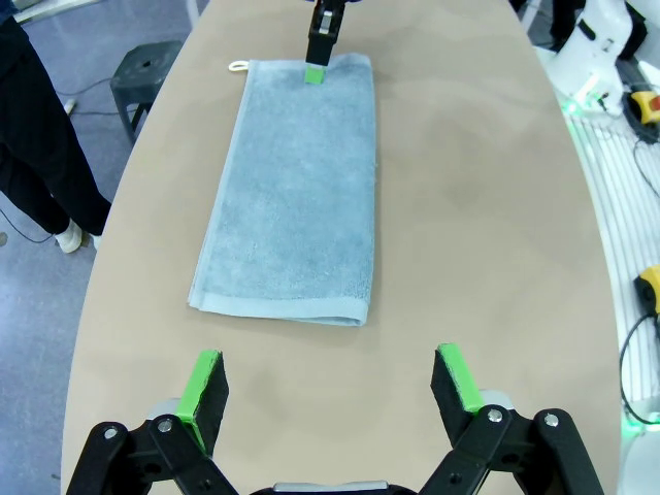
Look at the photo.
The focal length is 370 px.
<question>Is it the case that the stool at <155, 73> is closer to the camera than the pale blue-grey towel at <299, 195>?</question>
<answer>No.</answer>
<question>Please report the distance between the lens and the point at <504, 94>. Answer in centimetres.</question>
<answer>47.4 centimetres, roughly.</answer>
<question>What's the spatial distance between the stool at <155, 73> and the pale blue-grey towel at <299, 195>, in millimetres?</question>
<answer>They're about 1090 millimetres apart.</answer>
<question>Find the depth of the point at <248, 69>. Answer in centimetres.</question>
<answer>46.8 centimetres from the camera.</answer>
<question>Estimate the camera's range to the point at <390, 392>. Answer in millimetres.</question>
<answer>Maybe 314 millimetres.</answer>
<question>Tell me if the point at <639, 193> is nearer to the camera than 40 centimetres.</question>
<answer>No.</answer>
